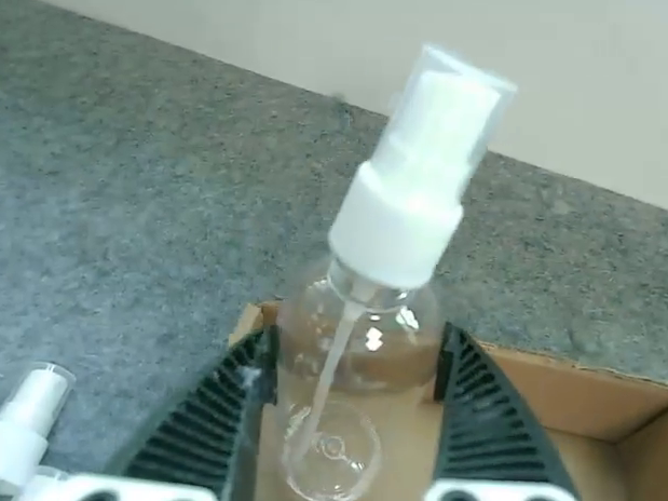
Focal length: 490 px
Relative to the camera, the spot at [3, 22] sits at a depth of 40 cm.
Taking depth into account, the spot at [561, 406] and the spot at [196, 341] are 15 cm apart.
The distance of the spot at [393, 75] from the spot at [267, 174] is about 11 cm.
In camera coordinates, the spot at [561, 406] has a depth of 18 cm.
